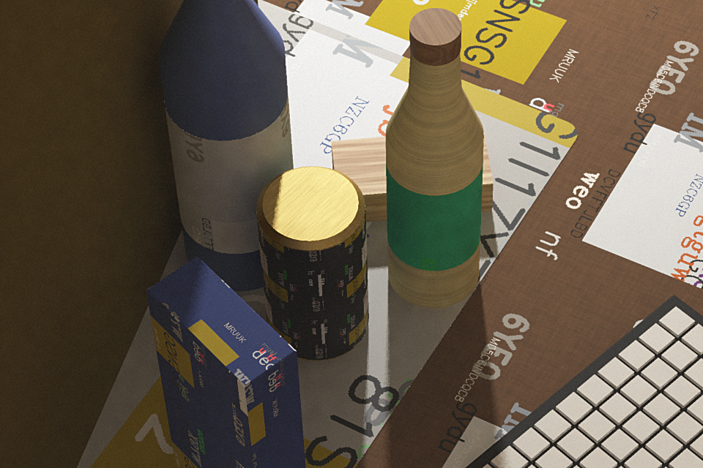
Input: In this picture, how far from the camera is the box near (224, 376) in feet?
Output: 3.7 feet.
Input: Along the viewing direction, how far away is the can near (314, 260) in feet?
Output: 4.1 feet.
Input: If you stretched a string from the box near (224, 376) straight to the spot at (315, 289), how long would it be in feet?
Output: 0.5 feet.
